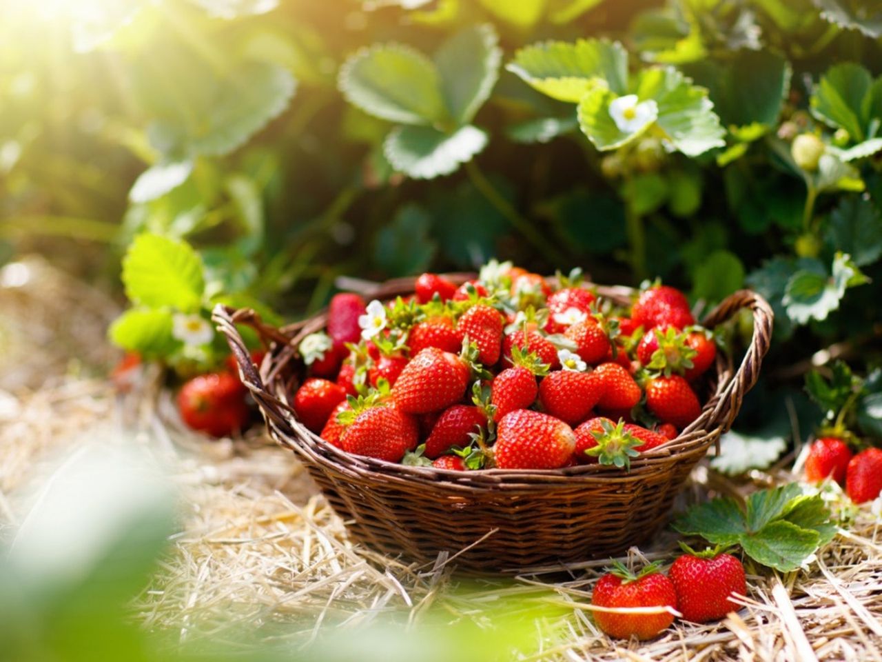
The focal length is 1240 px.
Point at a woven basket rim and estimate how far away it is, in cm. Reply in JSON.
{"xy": [490, 476], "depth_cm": 47.9}
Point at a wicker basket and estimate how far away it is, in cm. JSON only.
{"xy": [496, 497], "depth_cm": 48.4}
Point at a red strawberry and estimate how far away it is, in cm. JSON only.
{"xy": [634, 596], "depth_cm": 49.0}
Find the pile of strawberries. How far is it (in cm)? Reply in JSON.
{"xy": [504, 374], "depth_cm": 51.4}
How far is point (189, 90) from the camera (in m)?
0.76
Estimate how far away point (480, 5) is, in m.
0.72
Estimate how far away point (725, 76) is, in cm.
63.9
